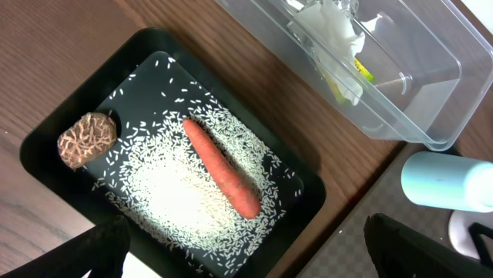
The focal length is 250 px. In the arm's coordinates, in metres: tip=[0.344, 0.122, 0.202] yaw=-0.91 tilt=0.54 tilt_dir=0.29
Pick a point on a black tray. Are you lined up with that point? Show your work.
Black tray: pixel (69, 182)
Going straight down, the gripper lands at: (210, 176)
Gap right in the picture ≈ -0.150 m
Gap up in the picture ≈ -0.007 m
Picture right, in the arm's axes = (cos(yaw), sin(yaw)) = (cos(-0.91), sin(-0.91)) = (0.614, -0.790)
Picture up, in the arm's axes = (-sin(yaw), cos(yaw)) = (0.790, 0.614)
Move = gap right × picture right + gap up × picture up = -0.150 × (0.614, -0.790) + (-0.007) × (0.790, 0.614) = (-0.098, 0.114) m
Goal = tip + move = (0.344, 0.122) + (-0.098, 0.114) = (0.246, 0.236) m
Distance to move = √((-0.098)² + 0.114²) = 0.150 m
Lined up (within 0.02 m)? 0.150 ≥ 0.02, so no
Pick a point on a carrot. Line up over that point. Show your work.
Carrot: pixel (233, 186)
Going straight down, the gripper lands at: (210, 176)
Gap right in the picture ≈ 0.025 m
Gap up in the picture ≈ -0.010 m
Picture right, in the arm's axes = (cos(yaw), sin(yaw)) = (cos(-0.91), sin(-0.91)) = (0.614, -0.790)
Picture up, in the arm's axes = (-sin(yaw), cos(yaw)) = (0.790, 0.614)
Move = gap right × picture right + gap up × picture up = 0.025 × (0.614, -0.790) + (-0.010) × (0.790, 0.614) = (0.007, -0.026) m
Goal = tip + move = (0.344, 0.122) + (0.007, -0.026) = (0.351, 0.096) m
Distance to move = √(0.007² + (-0.026)²) = 0.027 m
Lined up to begin with (within 0.02 m)? 0.027 ≥ 0.02, so no
